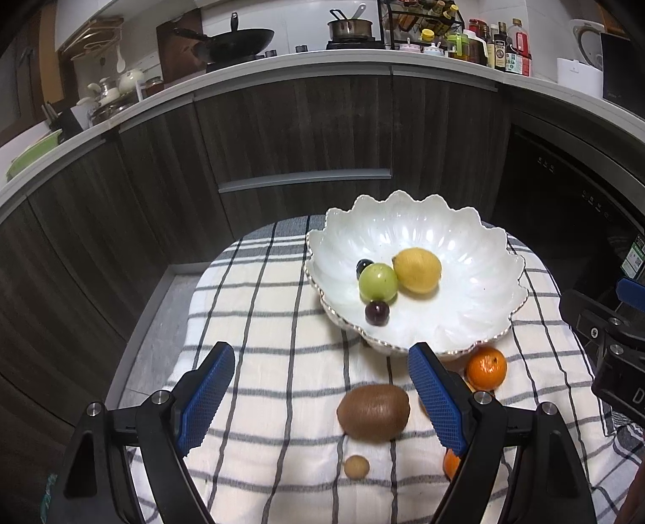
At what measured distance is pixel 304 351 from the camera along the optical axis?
28.3 cm

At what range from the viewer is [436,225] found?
0.385 m

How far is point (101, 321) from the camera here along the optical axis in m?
0.635

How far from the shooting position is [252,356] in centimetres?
28.2

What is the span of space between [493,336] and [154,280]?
119.2cm

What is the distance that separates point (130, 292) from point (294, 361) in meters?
0.904

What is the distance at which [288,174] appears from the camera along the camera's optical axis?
2.668ft

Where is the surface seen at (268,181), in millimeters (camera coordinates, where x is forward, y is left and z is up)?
(827, 180, 269)

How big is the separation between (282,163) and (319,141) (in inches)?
5.48

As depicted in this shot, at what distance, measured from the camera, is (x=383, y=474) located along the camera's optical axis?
0.165 m

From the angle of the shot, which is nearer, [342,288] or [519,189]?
[342,288]

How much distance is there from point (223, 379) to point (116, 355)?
3.182ft

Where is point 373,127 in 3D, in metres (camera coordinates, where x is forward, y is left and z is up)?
(0.696, -0.152, 0.406)

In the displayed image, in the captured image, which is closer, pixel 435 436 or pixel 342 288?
pixel 435 436

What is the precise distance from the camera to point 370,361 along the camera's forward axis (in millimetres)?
265

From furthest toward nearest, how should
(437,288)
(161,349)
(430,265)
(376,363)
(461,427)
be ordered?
(161,349) > (437,288) > (430,265) > (376,363) > (461,427)

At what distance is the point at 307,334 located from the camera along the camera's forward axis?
0.301 meters
